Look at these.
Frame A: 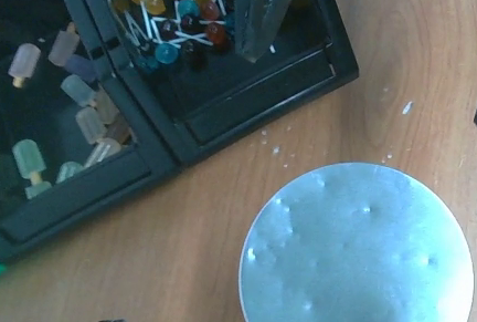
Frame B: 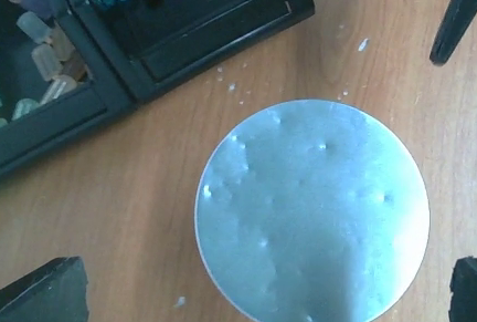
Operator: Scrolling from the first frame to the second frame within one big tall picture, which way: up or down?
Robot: down
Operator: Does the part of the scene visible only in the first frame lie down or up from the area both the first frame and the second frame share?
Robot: up
